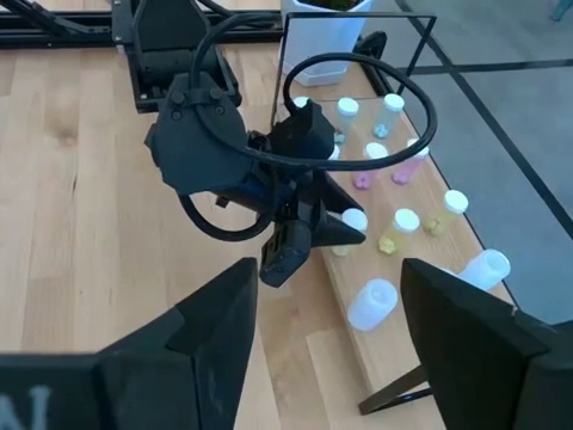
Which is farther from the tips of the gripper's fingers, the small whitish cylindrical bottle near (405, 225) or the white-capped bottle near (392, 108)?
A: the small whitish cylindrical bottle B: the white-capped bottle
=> B
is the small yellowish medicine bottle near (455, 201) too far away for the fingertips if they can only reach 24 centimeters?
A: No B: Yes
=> B
